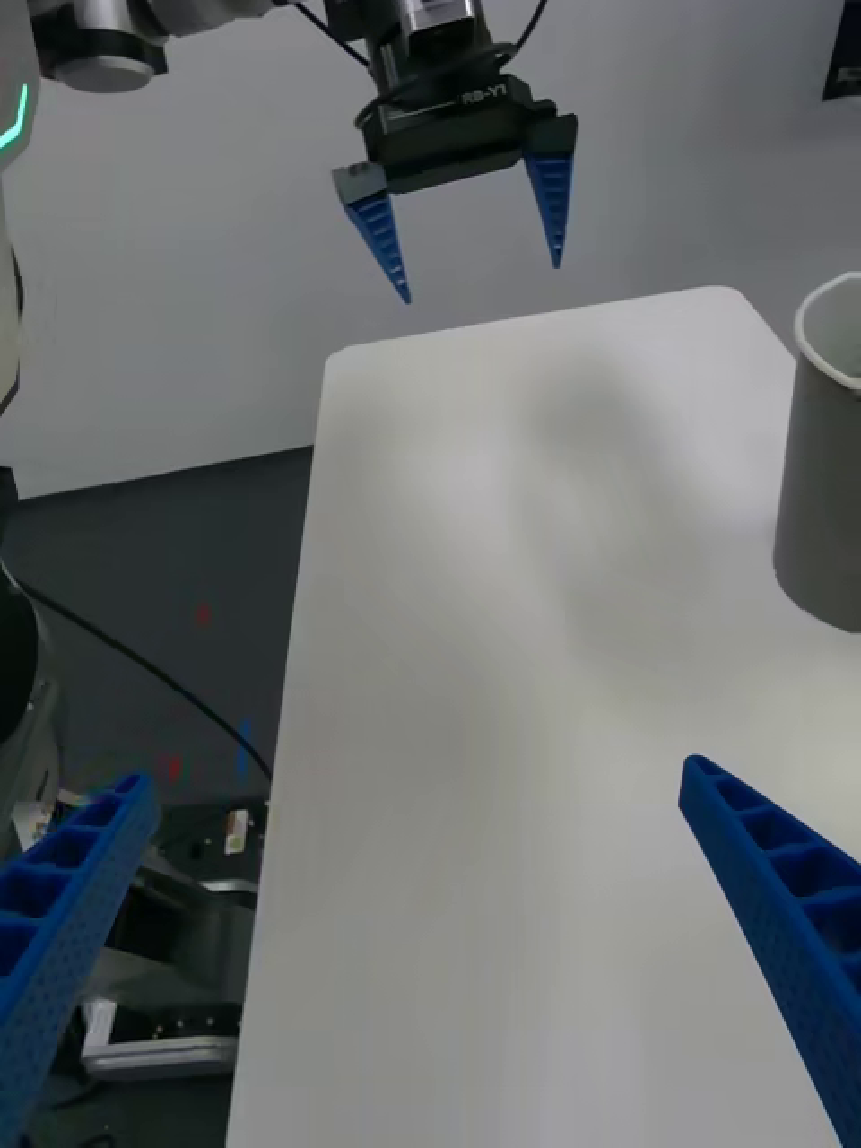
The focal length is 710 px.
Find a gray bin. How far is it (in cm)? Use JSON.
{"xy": [829, 467], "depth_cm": 49.0}
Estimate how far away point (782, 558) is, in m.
0.606
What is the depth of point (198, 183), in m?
1.597
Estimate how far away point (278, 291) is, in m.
1.789
